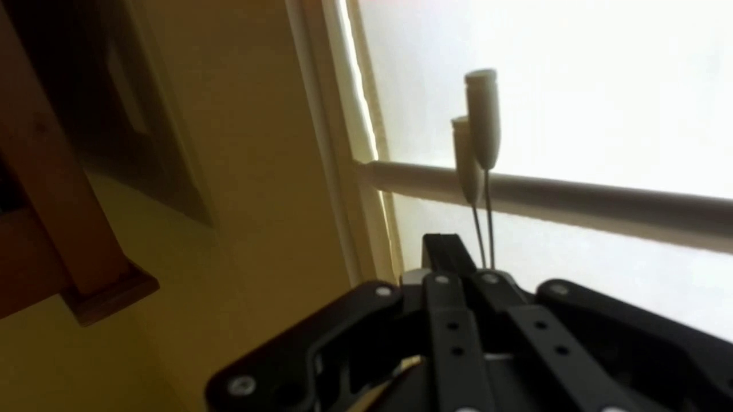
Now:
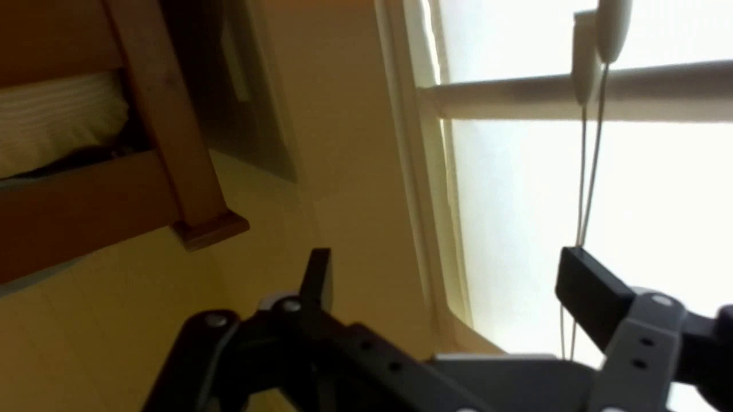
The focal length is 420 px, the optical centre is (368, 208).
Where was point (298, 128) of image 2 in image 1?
[211, 180]
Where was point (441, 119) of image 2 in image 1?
[380, 191]
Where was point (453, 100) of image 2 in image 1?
[392, 176]
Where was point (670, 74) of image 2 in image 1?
[646, 191]
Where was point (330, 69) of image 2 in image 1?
[246, 125]
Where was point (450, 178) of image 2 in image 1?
[393, 251]
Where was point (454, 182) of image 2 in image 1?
[398, 254]
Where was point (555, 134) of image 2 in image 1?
[511, 222]
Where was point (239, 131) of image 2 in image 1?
[138, 164]
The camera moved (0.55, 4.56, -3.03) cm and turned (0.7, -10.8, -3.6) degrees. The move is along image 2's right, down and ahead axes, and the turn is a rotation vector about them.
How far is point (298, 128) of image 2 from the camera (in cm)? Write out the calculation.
In image 1: (211, 180)
Lens distortion: small
Without the rotation = (211, 180) rotated by (-0.7, 10.8, 3.6) degrees = (298, 180)
Disparity in y = 180 − 128 = 52 px
Pixels from centre = 180 − 208 = -28 px
Depth = (focal length × move down − pixels from centre × move ahead) / disparity = (420 × 4.56 − (-28) × (-3.03)) / 52 = (1915.2 − 84.84) / 52 = 1830.36 / 52 = 35.2 cm
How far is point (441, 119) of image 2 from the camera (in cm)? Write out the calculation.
In image 1: (380, 191)
Lens distortion: small
Without the rotation = (380, 191) rotated by (-0.7, 10.8, 3.6) degrees = (461, 199)
Disparity in y = 199 − 119 = 80 px
Pixels from centre = 199 − 208 = -9 px
Depth = (focal length × move down − pixels from centre × move ahead) / disparity = (420 × 4.56 − (-9) × (-3.03)) / 80 = (1915.2 − 27.27) / 80 = 1887.93 / 80 = 23.6 cm
